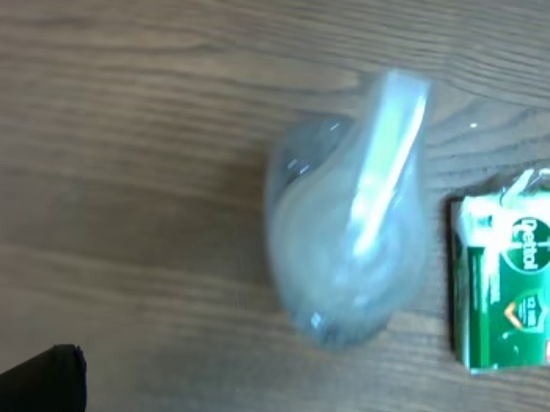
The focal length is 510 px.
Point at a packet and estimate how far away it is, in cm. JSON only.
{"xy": [516, 282], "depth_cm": 25.3}
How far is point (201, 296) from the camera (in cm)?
27.0
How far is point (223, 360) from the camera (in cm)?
27.0
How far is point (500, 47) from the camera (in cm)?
28.7
